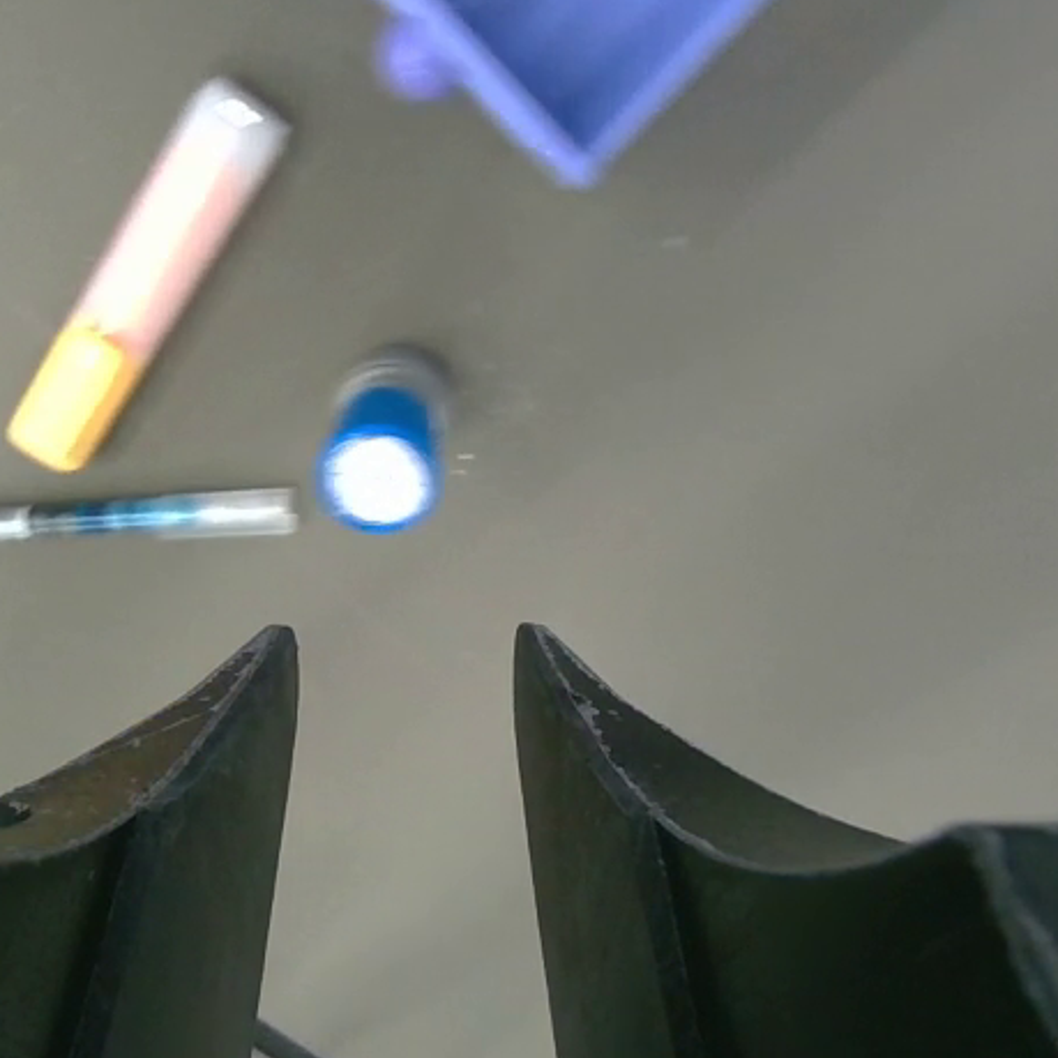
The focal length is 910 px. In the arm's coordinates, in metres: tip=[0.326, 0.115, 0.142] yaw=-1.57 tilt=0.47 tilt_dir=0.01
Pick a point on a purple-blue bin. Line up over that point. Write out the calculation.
Purple-blue bin: at (572, 54)
Spot straight below the gripper: (409, 502)
Gap right in the image ≈ 0.039 m
Gap up in the image ≈ 0.097 m
Image right, in the arm's axes = (cos(yaw), sin(yaw)) = (cos(-1.57), sin(-1.57)) = (0.001, -1.000)
Image up, in the arm's axes = (-sin(yaw), cos(yaw)) = (1.000, 0.001)
Move = gap right * image right + gap up * image up = 0.039 * (0.001, -1.000) + 0.097 * (1.000, 0.001) = (0.097, -0.039) m
Target = tip + move = (0.326, 0.115) + (0.097, -0.039) = (0.423, 0.076) m
Distance to move = sqrt(0.097^2 + (-0.039)^2) = 0.105 m
Lined up already (within 0.02 m)? 0.105 >= 0.02, so no
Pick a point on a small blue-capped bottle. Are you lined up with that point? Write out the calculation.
Small blue-capped bottle: at (383, 475)
Spot straight below the gripper: (409, 502)
Gap right in the image ≈ -0.006 m
Gap up in the image ≈ 0.006 m
Image right, in the arm's axes = (cos(yaw), sin(yaw)) = (cos(-1.57), sin(-1.57)) = (0.001, -1.000)
Image up, in the arm's axes = (-sin(yaw), cos(yaw)) = (1.000, 0.001)
Move = gap right * image right + gap up * image up = -0.006 * (0.001, -1.000) + 0.006 * (1.000, 0.001) = (0.006, 0.006) m
Target = tip + move = (0.326, 0.115) + (0.006, 0.006) = (0.332, 0.121) m
Distance to move = sqrt(0.006^2 + 0.006^2) = 0.008 m
Lined up (within 0.02 m)? 0.008 < 0.02, so yes
